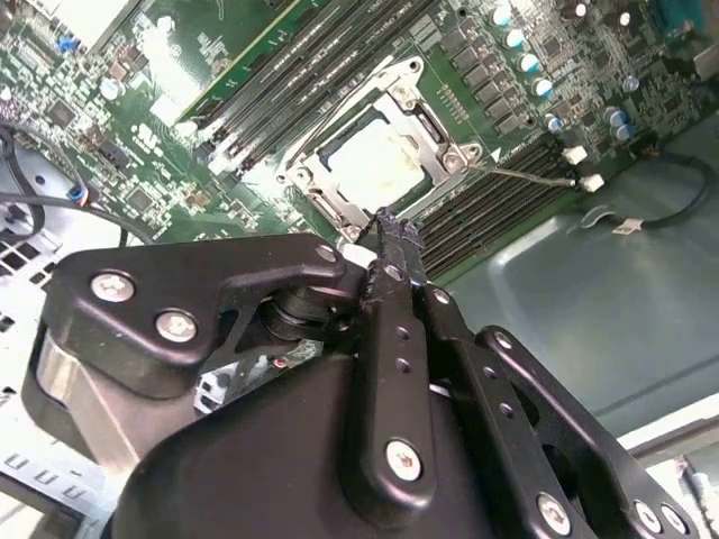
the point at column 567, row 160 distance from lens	233 mm.
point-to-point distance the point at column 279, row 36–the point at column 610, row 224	191 mm.
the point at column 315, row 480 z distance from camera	62 mm.
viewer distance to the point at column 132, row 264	76 mm.
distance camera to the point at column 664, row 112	234 mm.
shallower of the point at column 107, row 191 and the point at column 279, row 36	The point at column 279, row 36.
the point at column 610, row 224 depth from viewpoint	234 mm.
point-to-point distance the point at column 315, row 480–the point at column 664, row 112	266 mm.
